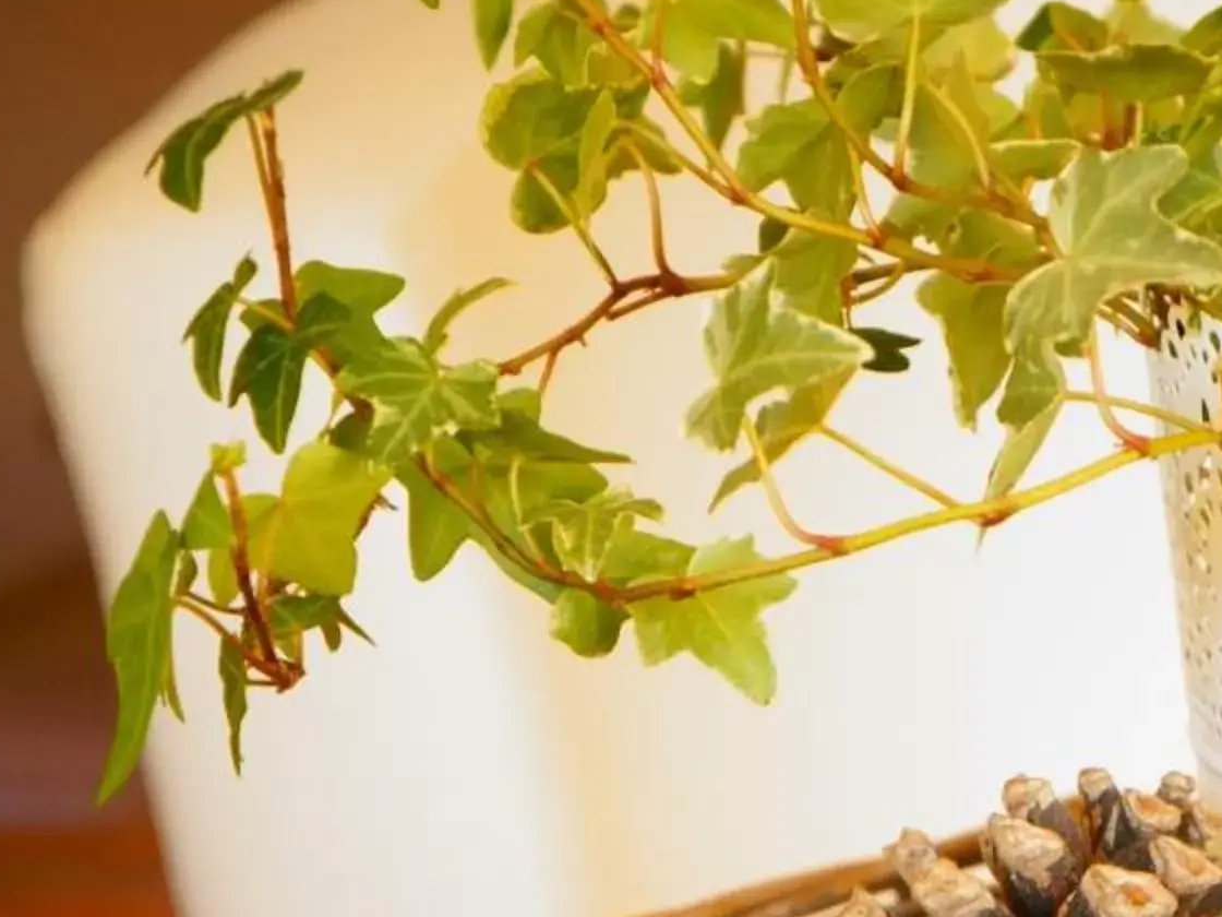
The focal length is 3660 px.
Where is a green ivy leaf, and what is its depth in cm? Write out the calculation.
Pixel: (142, 651)
Opposite edges: (116, 792), (162, 516)
Span in pixels = √((162 − 116)² + (792 − 516)²) = 280 px
Physical span ≈ 3.6 cm
Depth = focal length × physical span / span in pixels = 3660 × 3.6 / 280 = 47.1 cm
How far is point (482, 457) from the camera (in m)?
0.484
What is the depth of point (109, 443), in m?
0.684
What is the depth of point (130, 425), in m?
0.682
